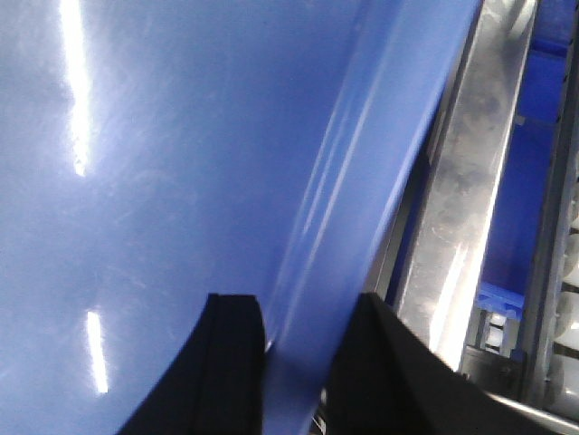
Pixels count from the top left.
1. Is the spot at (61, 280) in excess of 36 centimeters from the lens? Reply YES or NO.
NO
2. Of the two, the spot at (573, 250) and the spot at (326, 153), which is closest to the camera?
spot at (326, 153)
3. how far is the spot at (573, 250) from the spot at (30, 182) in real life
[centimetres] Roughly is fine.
28
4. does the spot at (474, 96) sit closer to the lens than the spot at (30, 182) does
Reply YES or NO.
NO
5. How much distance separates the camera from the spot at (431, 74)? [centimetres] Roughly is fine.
11
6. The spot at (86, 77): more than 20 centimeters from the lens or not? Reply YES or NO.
NO
